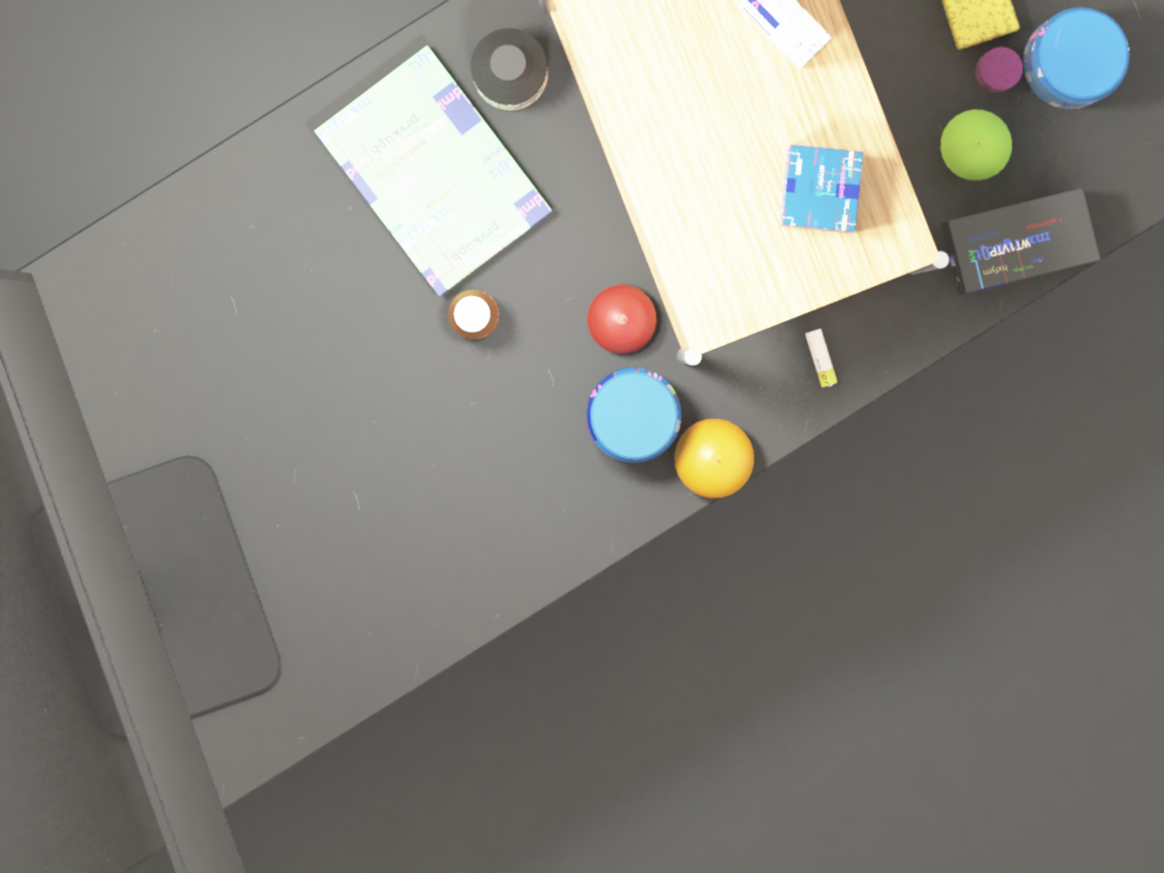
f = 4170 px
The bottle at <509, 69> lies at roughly 3.53m from the camera.
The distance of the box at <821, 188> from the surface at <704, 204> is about 0.11m.
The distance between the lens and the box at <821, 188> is 3.35m.
